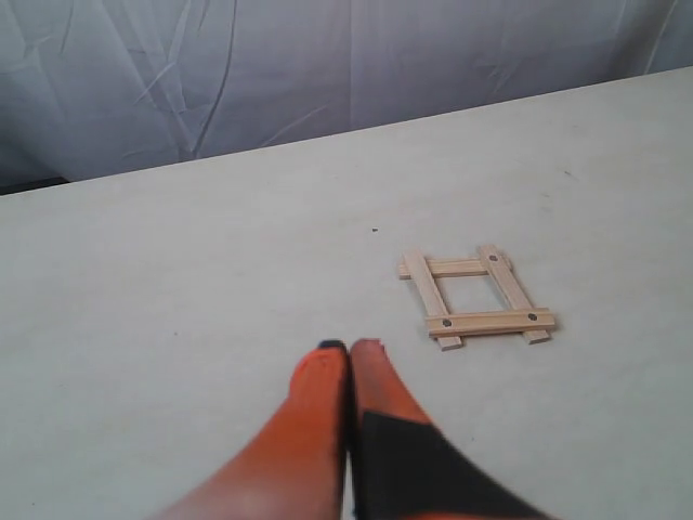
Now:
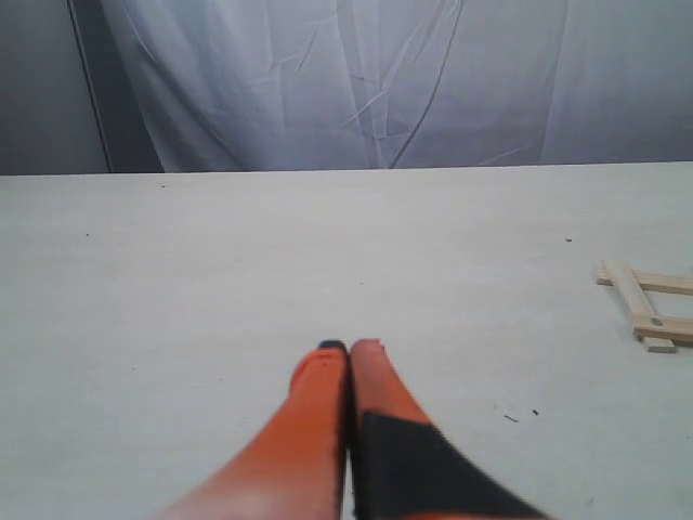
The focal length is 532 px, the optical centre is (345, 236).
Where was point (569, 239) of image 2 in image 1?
[374, 229]
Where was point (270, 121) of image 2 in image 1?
[42, 110]
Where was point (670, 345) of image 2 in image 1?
[459, 342]
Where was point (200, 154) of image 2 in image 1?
out of view
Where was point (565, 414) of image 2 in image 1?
hidden
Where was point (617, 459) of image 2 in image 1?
hidden
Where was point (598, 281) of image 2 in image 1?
[400, 277]
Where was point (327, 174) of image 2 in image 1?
[123, 181]
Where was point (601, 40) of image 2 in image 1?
out of view
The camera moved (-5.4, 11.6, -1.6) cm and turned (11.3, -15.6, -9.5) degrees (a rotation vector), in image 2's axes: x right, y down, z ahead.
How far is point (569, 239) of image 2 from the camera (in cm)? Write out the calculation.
Match in image 1: (374, 229)
Lens distortion: small
With the camera's turn undone = (374, 229) rotated by (-11.3, 15.6, 9.5) degrees = (519, 356)
Parallax in y = 356 - 239 = 117 px
Pixels from centre = 356 - 236 = 120 px
Depth = (focal length * move down - pixels from centre * move ahead) / parallax = (532 * 11.6 - 120 * (-1.6)) / 117 = (6171.2 - (-192)) / 117 = 6363.2 / 117 = 54.4 cm
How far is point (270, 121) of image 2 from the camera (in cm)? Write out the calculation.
Match in image 1: (42, 110)
Lens distortion: small
With the camera's turn undone = (42, 110) rotated by (-11.3, 15.6, 9.5) degrees = (230, 194)
Parallax in y = 194 - 121 = 73 px
Pixels from centre = 194 - 236 = -42 px
Depth = (focal length * move down - pixels from centre * move ahead) / parallax = (532 * 11.6 - (-42) * (-1.6)) / 73 = (6171.2 - 67.2) / 73 = 6104 / 73 = 83.6 cm
